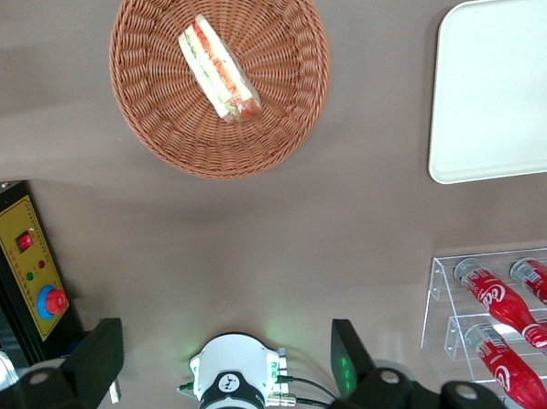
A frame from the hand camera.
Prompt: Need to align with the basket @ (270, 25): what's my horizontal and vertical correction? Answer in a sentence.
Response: To face the basket head-on, the hand should translate 1.3 inches to the right and 9.8 inches up.

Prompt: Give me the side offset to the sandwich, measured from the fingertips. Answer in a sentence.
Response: To be in line with the sandwich, the fingertips should slide 1.4 inches to the left.

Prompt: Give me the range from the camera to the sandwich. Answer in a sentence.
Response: By my estimate, the sandwich is 17.1 inches from the camera.

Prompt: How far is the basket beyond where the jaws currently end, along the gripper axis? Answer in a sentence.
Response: The gripper's remaining advance to be level with the basket is 14.4 inches.

